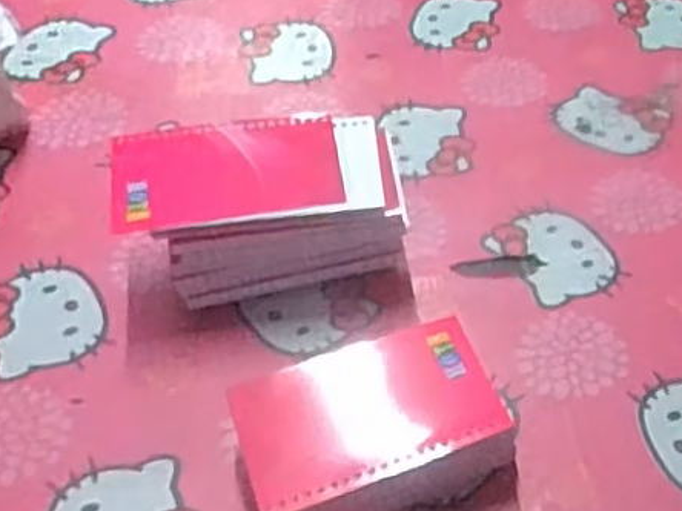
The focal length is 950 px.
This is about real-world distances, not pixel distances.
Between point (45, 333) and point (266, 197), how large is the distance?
15.9cm

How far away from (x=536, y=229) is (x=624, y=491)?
0.20 metres

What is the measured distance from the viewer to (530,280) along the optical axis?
1.979 feet

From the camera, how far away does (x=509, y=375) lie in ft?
1.83

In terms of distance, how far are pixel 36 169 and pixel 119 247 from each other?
0.11 m

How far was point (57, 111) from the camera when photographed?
2.456 feet

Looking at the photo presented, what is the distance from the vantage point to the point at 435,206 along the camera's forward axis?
2.155ft

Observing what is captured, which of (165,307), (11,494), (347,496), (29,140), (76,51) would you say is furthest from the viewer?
(76,51)

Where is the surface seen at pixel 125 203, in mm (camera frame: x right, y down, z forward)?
(-120, -30, 572)

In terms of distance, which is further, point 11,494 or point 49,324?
point 49,324

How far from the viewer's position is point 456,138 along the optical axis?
0.70 m

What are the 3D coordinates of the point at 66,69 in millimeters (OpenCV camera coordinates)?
(-209, -146, 789)

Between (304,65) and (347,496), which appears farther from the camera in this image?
(304,65)

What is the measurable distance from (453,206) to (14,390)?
29.1 centimetres

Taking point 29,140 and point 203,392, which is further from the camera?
point 29,140

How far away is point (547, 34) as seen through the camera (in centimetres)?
77.9

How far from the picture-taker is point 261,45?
79.0cm

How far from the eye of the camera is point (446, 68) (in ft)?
2.49

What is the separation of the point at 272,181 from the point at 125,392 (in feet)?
0.48

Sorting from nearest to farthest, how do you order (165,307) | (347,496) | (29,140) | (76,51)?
1. (347,496)
2. (165,307)
3. (29,140)
4. (76,51)

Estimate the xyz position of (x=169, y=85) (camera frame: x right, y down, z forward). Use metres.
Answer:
(-0.128, -0.131, 0.762)

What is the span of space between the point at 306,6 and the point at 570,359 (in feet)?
1.37

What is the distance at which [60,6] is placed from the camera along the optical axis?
841 mm
